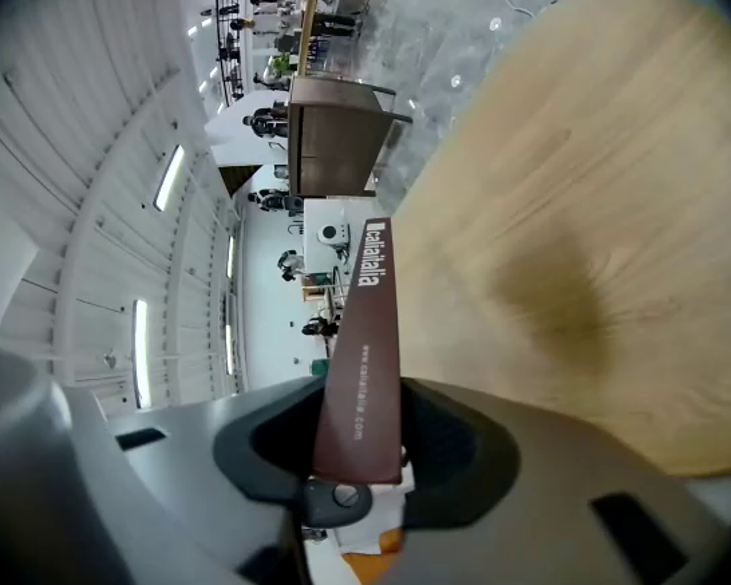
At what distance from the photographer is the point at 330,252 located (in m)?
2.858

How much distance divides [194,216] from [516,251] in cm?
451.9

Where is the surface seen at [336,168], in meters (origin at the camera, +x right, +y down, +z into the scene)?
(-0.208, -0.881, 1.270)

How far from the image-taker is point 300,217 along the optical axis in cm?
513.9

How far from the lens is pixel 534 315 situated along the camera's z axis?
18.4 cm

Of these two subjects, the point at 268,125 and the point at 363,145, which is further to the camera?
the point at 268,125

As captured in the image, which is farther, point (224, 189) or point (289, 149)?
point (224, 189)

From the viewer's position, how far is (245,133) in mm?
2770

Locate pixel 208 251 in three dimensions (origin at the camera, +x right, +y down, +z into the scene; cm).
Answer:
(-339.1, -84.1, 364.4)

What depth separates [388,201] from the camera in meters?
1.432

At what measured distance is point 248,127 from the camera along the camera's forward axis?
2.687 meters

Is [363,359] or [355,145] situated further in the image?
[355,145]

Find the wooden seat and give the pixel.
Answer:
(607, 206)

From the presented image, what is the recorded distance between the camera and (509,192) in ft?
0.633

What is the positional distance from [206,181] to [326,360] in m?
4.166

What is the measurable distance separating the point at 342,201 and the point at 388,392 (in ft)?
9.789

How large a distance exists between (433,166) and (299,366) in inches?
210.18

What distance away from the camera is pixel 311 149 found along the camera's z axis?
42.27 inches

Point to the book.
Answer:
(363, 340)
